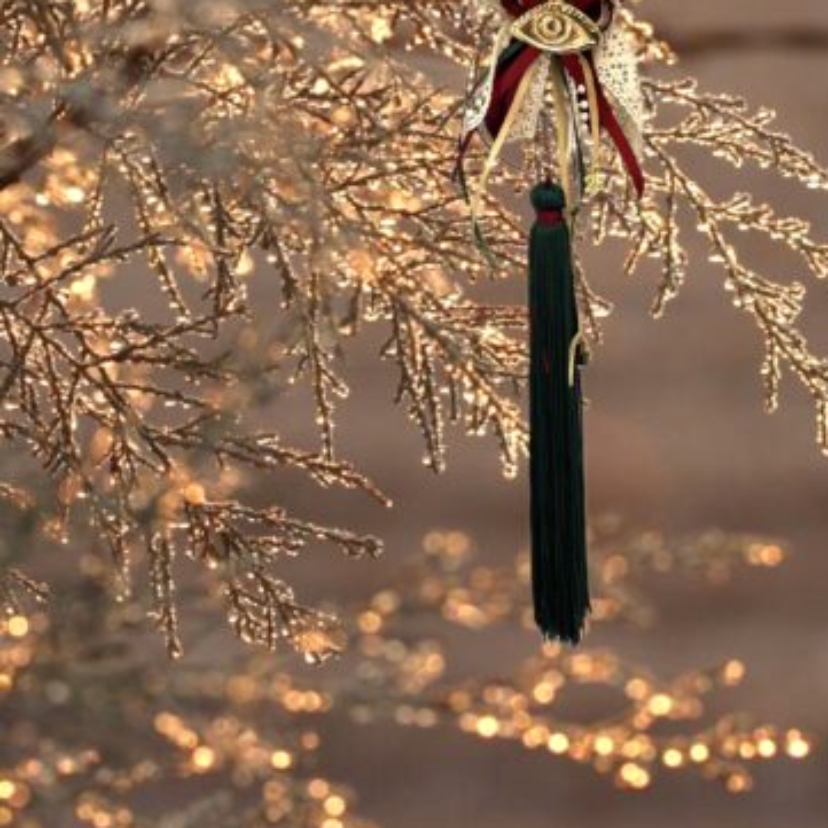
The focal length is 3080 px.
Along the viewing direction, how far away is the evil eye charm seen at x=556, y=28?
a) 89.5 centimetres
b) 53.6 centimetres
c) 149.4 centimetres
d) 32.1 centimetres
a
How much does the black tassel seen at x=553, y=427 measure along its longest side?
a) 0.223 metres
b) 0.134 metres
b
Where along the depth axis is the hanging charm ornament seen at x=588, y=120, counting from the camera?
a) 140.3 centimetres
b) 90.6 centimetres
b
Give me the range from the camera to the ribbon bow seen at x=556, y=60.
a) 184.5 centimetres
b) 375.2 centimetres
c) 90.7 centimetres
c
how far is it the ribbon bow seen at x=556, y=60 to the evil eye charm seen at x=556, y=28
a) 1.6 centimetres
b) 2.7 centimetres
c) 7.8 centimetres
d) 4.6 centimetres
a
